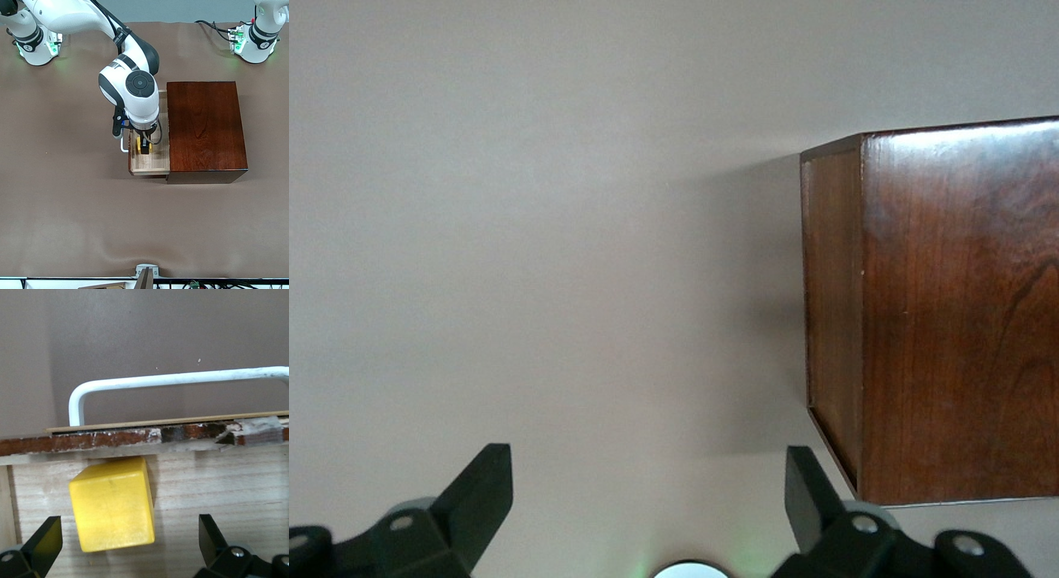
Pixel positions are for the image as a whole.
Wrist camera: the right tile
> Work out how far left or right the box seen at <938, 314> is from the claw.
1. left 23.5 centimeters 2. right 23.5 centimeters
2.
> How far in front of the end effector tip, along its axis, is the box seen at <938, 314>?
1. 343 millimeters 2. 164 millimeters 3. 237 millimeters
3.
